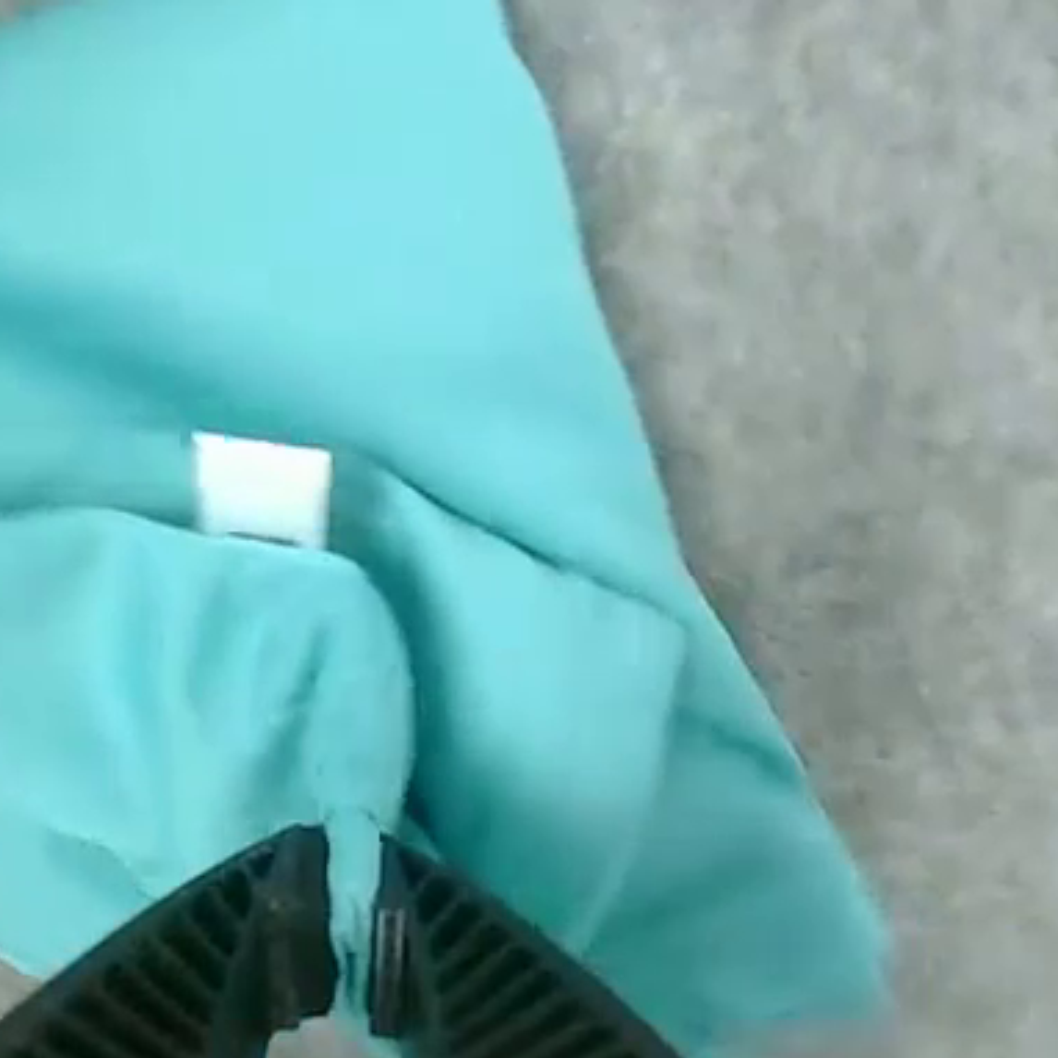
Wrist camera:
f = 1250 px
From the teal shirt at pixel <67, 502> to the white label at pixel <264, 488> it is 0.023 m.
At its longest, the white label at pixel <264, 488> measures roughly 0.016 m.
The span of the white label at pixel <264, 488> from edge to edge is 0.012 m.
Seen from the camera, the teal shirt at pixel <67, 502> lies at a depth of 0.148 m.
